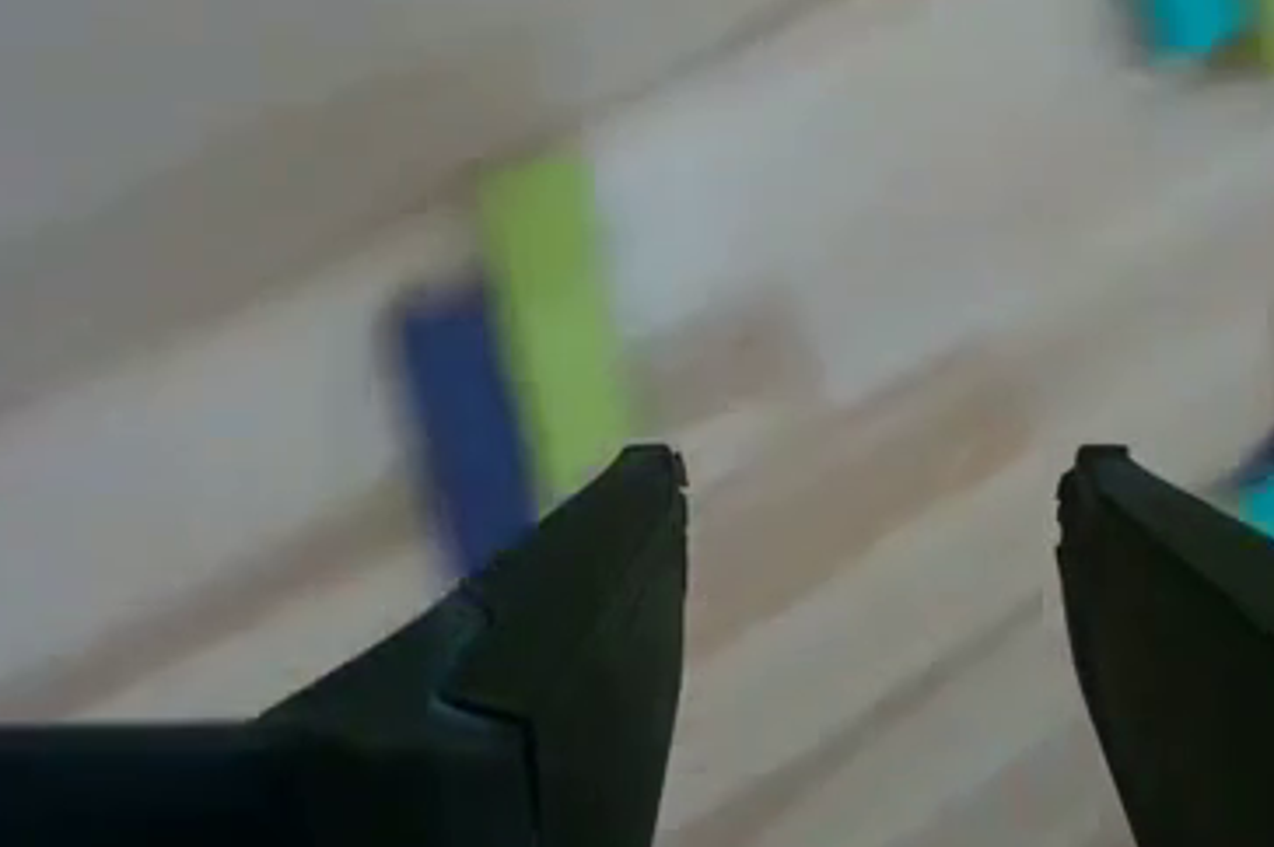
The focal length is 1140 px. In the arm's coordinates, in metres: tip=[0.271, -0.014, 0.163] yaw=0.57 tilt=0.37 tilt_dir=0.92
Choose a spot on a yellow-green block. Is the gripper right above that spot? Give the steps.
Yellow-green block: at (533, 201)
Where the gripper would land: (572, 228)
Error right in the picture ≈ -0.009 m
Error up in the picture ≈ 0.007 m
Picture right, in the arm's axes = (cos(yaw), sin(yaw)) = (cos(0.57), sin(0.57)) = (0.842, 0.540)
Picture up, in the arm's axes = (-sin(yaw), cos(yaw)) = (-0.540, 0.842)
Move = error right × picture right + error up × picture up = -0.009 × (0.842, 0.540) + 0.007 × (-0.540, 0.842) = (-0.011, 0.001) m
New position = tip + move = (0.271, -0.014) + (-0.011, 0.001) = (0.260, -0.013) m
Distance to move = √((-0.011)² + 0.001²) = 0.011 m
Lined up (within 0.02 m)? 0.011 < 0.02, so yes
